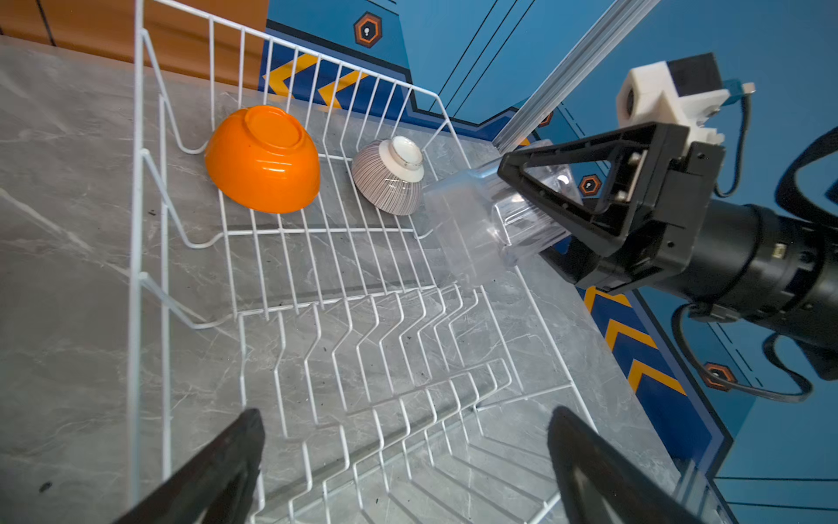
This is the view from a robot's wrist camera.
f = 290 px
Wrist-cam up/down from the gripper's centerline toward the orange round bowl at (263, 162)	up
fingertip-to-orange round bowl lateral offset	left 13.5 cm
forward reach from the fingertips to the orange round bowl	22.8 cm
